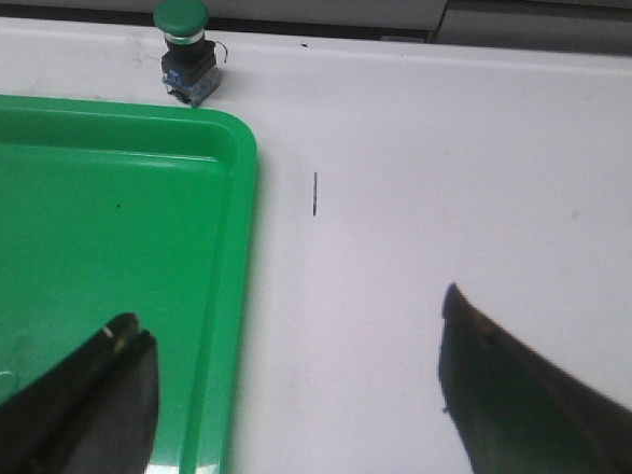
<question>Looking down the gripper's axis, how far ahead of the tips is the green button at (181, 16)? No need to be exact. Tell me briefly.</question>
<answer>Around 29 centimeters forward.</answer>
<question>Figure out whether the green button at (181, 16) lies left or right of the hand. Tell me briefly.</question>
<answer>Confirmed: left.</answer>
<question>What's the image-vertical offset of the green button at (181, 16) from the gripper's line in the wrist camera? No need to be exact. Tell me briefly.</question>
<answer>A correction of 6 centimeters up.</answer>
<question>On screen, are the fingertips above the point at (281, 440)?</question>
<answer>Yes.</answer>
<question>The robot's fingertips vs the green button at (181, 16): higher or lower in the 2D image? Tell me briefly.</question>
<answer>In the 2D image, the robot's fingertips appear lower than the green button at (181, 16).</answer>
